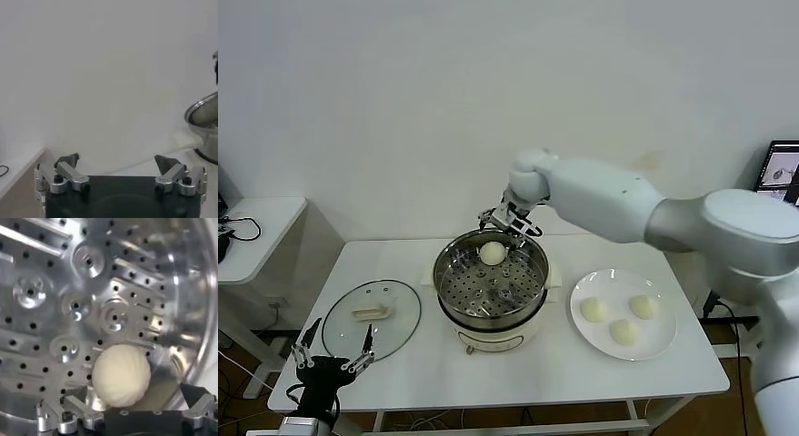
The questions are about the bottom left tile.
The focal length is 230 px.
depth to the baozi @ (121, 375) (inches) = 10.7
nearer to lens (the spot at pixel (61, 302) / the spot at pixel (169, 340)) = spot at pixel (61, 302)
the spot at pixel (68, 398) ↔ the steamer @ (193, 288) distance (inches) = 7.8
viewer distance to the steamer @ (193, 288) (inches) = 11.0
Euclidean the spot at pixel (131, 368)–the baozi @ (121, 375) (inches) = 0.6
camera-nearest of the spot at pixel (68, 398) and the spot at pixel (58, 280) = spot at pixel (68, 398)
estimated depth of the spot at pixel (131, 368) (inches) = 10.8
